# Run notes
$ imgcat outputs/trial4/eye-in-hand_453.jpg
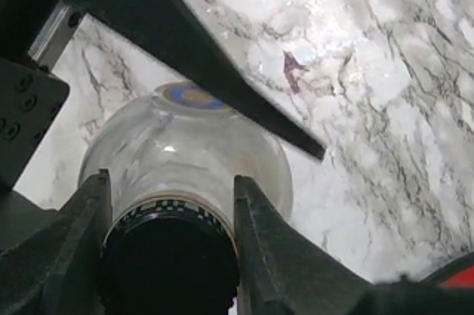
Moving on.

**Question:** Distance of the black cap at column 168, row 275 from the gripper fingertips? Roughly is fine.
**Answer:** 4 cm

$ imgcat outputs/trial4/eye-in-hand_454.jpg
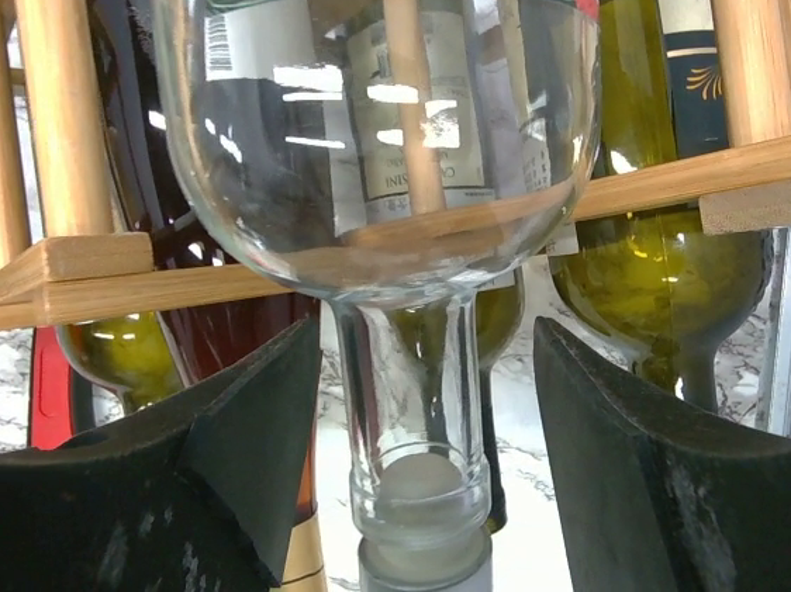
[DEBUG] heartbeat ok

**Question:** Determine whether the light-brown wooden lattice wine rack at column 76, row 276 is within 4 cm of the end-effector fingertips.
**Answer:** no

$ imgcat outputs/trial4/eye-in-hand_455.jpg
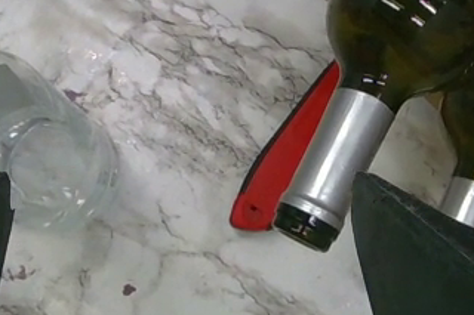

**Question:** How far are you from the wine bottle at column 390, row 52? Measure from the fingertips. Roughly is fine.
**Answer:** 14 cm

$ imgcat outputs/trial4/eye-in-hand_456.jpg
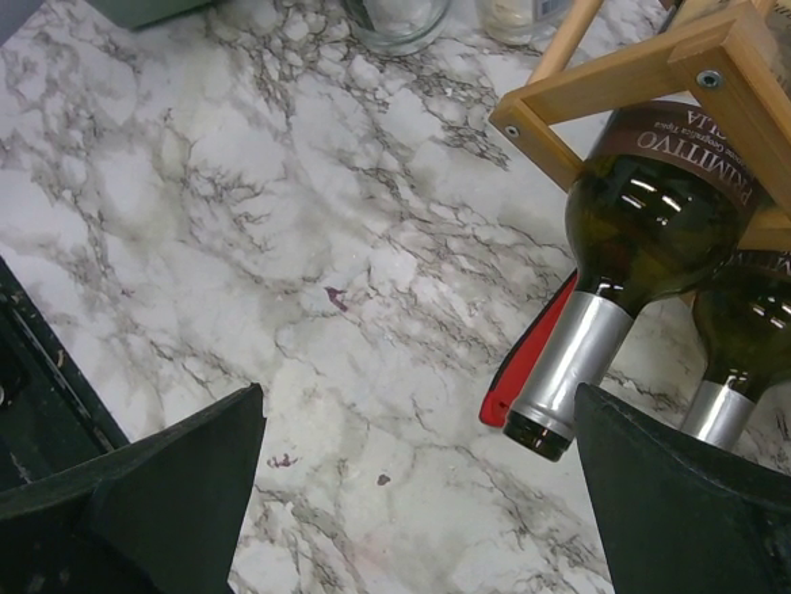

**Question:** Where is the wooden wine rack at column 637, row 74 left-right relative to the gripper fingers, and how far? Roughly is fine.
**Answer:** 8 cm to the right

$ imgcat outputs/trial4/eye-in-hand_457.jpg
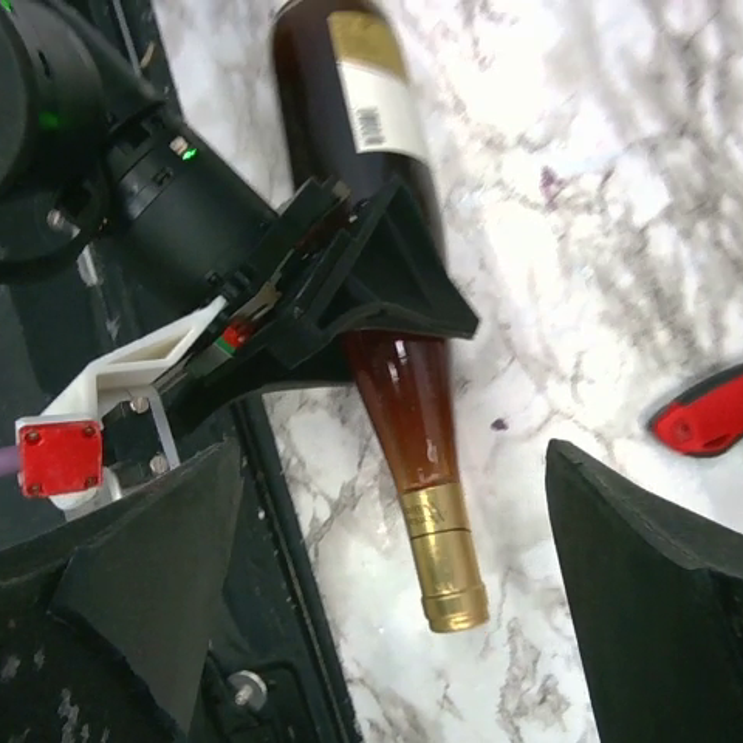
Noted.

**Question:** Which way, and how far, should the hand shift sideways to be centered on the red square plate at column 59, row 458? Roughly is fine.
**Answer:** 9 cm to the left

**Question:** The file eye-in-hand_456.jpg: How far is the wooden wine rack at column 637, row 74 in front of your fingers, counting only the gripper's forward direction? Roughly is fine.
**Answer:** 11 cm

